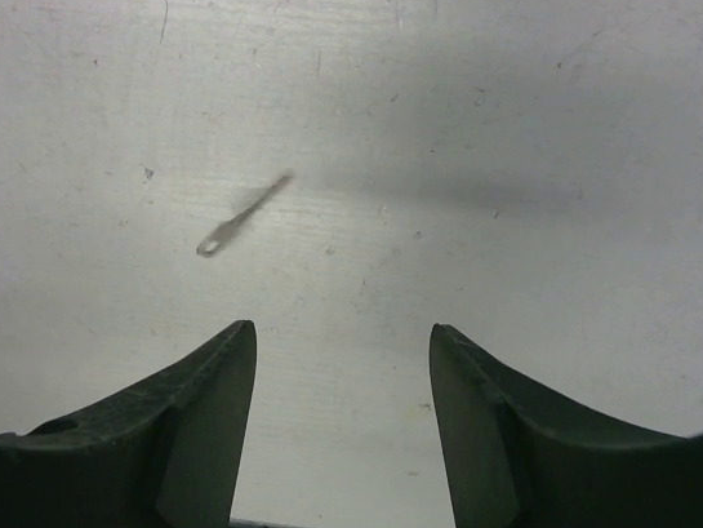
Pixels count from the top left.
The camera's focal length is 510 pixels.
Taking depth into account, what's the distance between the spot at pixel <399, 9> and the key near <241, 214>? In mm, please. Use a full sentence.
The key near <241, 214> lies at a distance from the spot at pixel <399, 9> of about 116 millimetres.
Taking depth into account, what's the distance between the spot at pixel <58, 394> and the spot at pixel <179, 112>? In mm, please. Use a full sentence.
The spot at pixel <179, 112> lies at a distance from the spot at pixel <58, 394> of about 185 millimetres.
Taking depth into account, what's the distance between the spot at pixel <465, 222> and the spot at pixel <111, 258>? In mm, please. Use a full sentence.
The spot at pixel <111, 258> lies at a distance from the spot at pixel <465, 222> of about 179 millimetres.
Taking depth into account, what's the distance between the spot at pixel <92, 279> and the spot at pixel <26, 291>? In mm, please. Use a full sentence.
The spot at pixel <26, 291> lies at a distance from the spot at pixel <92, 279> of about 39 millimetres.
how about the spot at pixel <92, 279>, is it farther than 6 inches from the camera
yes
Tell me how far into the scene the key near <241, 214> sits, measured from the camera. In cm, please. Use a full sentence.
Looking through the camera, the key near <241, 214> is about 24.7 centimetres away.
